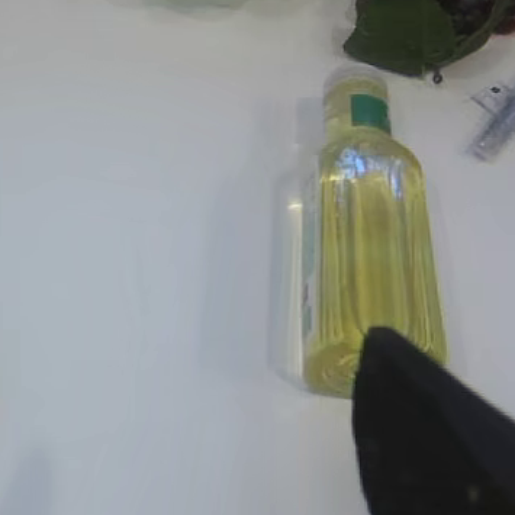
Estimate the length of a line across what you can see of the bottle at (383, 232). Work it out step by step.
True size ≈ 7.0 cm
Endpoints: (303, 232), (430, 232)
Size in pixels = 430 − 303 = 127 px
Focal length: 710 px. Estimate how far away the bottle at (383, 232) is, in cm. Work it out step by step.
Depth = focal length × true size ÷ size in pixels = 710 × 7.0 ÷ 127 = 39.1 cm
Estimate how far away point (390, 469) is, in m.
0.10
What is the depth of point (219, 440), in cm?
35.5
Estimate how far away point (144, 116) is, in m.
0.49
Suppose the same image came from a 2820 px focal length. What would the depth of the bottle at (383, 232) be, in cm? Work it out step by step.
Depth = focal length × true size ÷ size in pixels = 2820 × 7.0 ÷ 127 = 155.4 cm
